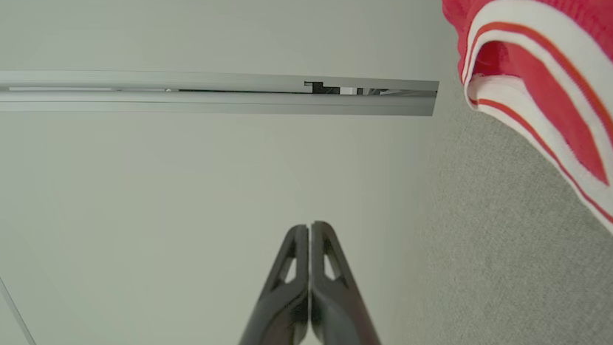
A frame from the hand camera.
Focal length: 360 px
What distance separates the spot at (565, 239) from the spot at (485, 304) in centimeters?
Roughly 8.6 centimeters in a straight line.
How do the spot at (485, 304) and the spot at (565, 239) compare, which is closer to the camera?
That's the spot at (565, 239).
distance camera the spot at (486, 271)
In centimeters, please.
That's 24.2 centimeters.
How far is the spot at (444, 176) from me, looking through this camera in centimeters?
Depth: 33.5 centimeters.
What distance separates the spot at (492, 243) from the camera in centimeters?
I'd say 23.6 centimeters.
